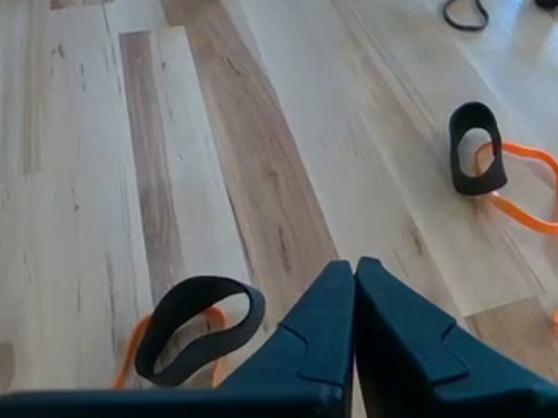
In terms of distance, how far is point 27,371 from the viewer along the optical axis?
21.2 centimetres

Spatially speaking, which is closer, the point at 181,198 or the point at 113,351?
the point at 113,351

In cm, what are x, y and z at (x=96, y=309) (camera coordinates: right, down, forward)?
(-7.9, 4.4, 22.8)

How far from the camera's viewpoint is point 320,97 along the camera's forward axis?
1.013 ft

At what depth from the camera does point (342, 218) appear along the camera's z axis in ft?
0.84

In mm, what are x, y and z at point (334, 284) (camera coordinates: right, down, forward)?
(10, 13, 89)

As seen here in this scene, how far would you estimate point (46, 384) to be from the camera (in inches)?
8.22

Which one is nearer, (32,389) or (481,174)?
(32,389)

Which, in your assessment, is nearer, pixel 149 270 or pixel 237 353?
pixel 237 353

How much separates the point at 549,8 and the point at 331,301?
1.271 feet

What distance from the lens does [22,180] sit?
0.27m

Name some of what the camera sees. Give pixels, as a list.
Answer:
- black band (199, 323)

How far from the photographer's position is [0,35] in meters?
0.34

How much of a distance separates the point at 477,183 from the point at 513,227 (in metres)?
0.03

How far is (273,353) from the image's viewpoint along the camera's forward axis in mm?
65

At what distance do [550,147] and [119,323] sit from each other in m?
0.25

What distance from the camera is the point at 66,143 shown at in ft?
0.94

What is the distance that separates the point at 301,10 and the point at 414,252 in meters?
0.21
